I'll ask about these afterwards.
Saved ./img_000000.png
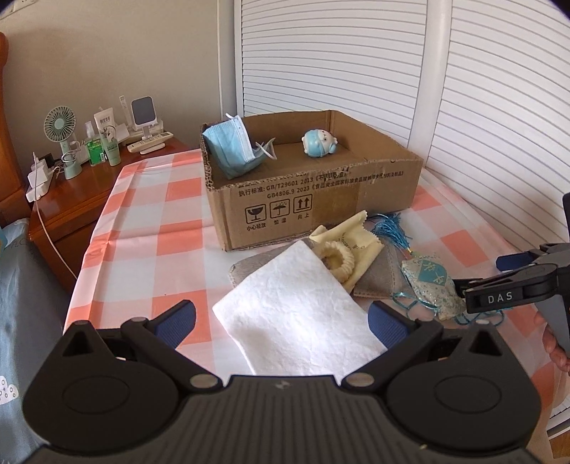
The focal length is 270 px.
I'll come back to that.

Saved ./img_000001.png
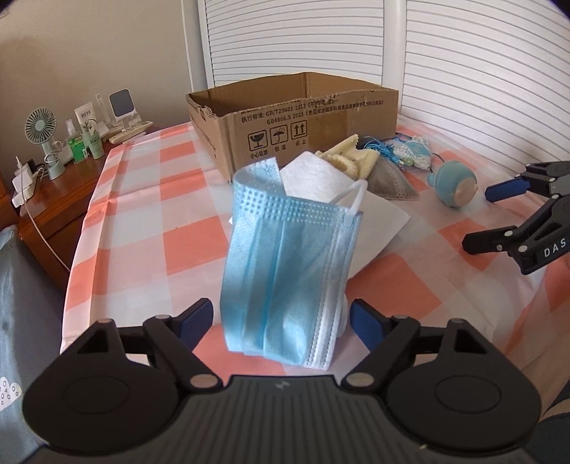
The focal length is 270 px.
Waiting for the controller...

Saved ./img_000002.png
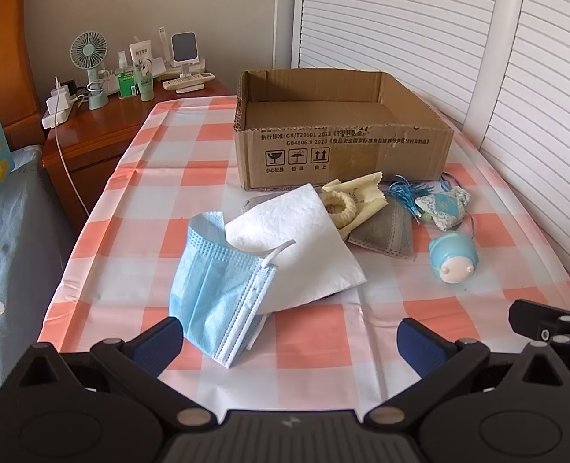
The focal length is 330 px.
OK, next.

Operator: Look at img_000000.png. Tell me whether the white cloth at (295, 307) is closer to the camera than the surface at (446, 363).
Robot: No.
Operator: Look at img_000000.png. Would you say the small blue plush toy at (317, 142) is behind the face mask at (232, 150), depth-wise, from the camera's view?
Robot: Yes.
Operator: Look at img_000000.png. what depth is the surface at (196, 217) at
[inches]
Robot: 12.8 in.
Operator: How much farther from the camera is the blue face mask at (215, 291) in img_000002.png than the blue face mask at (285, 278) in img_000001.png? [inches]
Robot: 3.6 in.
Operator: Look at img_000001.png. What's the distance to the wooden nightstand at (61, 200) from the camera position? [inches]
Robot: 16.5 in.
